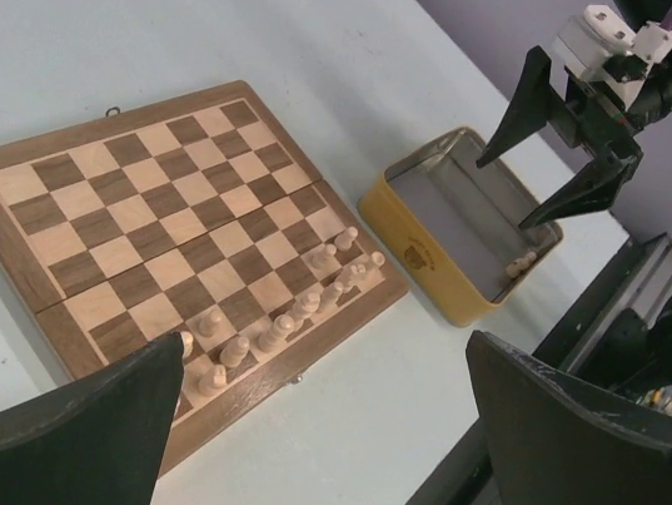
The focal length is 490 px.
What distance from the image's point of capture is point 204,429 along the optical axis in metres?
0.346

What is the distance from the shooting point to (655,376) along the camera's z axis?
50.6 cm

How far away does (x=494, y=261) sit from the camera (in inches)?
22.93

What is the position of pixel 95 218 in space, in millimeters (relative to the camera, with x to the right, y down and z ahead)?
(-193, -27, 390)

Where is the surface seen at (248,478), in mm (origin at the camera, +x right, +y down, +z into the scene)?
(-67, 172, 365)

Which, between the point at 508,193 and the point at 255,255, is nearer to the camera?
the point at 255,255

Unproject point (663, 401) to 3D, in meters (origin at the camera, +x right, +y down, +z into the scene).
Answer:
(0.398, 0.181, 0.585)

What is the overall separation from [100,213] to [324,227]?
19.8 centimetres

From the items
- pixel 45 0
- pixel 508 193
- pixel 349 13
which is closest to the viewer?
pixel 45 0

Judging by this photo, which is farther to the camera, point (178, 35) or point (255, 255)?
point (178, 35)

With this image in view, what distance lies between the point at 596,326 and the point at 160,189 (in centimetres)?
52.9

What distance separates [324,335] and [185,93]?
0.299 m

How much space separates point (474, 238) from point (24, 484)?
56.1cm

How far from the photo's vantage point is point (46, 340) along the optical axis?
335 mm

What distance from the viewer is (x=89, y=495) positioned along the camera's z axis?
88 millimetres

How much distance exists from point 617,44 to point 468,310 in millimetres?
260

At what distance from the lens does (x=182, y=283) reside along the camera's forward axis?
0.391 metres

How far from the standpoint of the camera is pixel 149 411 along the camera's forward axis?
0.385 ft

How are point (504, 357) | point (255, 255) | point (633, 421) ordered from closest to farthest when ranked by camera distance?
point (633, 421), point (504, 357), point (255, 255)

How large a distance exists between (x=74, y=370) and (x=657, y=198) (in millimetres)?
817

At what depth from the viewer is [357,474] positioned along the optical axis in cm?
39.9

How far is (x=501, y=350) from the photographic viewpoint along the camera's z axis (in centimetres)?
12.0
